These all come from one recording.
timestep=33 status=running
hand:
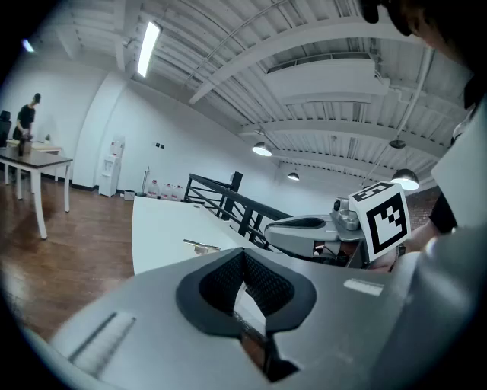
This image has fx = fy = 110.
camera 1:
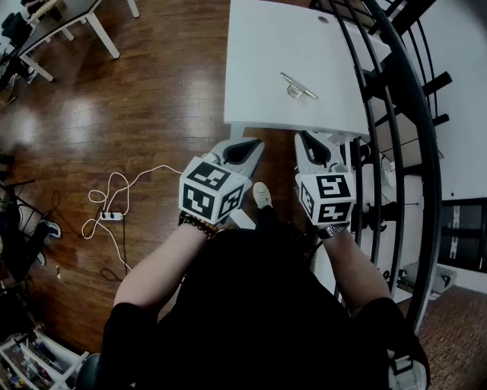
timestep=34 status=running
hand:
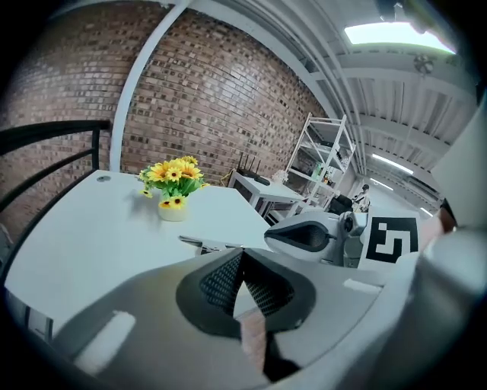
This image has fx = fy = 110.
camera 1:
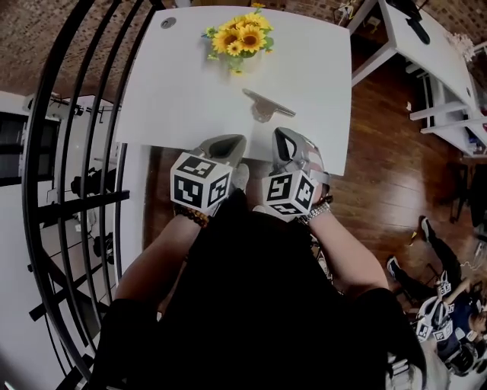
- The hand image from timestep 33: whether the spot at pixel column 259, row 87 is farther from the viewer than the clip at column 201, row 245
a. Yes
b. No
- a
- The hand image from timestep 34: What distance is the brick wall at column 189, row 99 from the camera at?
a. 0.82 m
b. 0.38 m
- a
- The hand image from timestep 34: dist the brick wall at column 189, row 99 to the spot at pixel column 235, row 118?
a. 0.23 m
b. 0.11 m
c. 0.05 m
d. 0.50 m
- d
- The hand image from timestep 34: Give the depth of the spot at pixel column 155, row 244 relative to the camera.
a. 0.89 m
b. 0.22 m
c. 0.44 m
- b
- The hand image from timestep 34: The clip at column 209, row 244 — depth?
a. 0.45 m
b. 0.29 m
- b
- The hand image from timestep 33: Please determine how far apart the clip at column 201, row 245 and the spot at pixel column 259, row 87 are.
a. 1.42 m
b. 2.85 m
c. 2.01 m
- b
